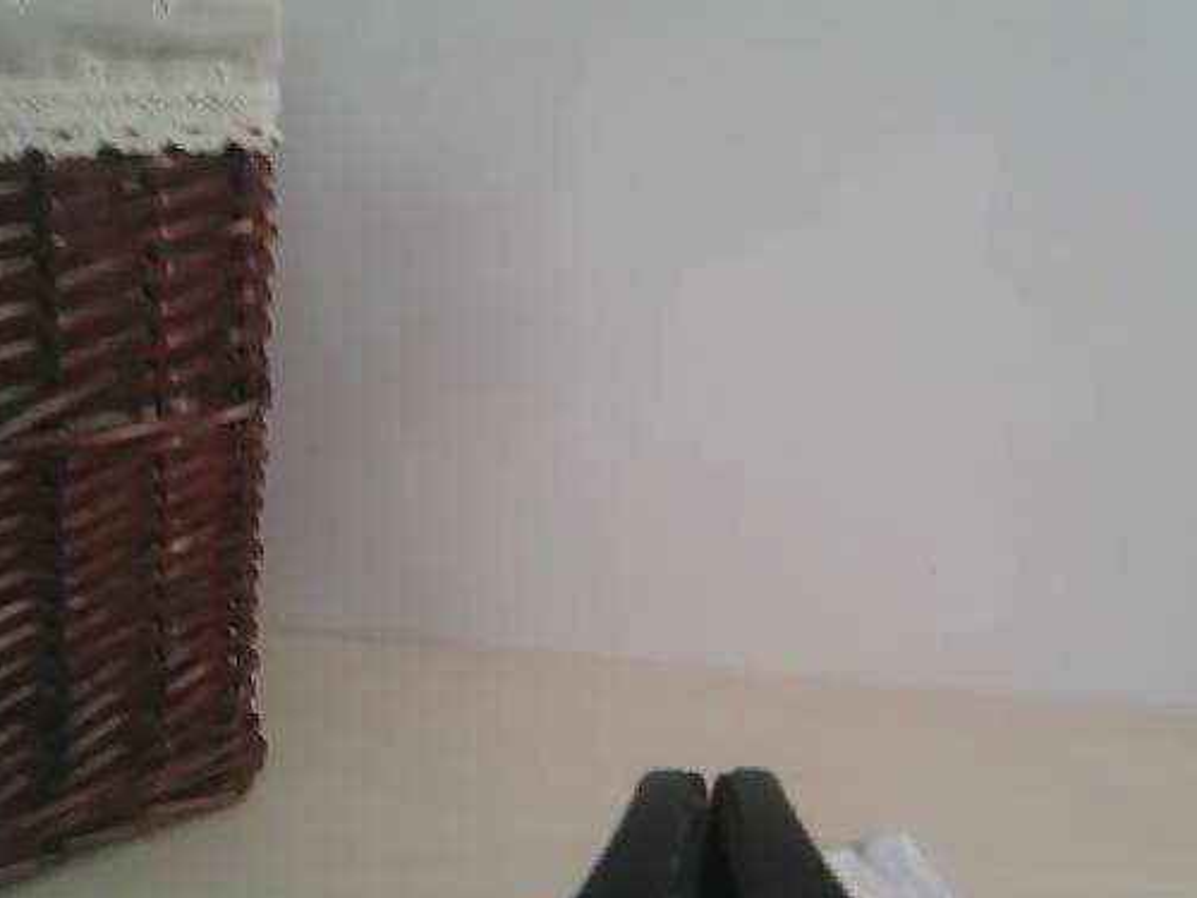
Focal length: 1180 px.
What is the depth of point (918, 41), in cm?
53.7
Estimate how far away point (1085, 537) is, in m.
0.64
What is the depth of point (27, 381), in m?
0.42
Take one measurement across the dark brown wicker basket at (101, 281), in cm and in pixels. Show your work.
Actual span ≈ 28.4 cm
Edges: (106, 156), (106, 841)
Span in pixels = 841 - 156 = 685 px
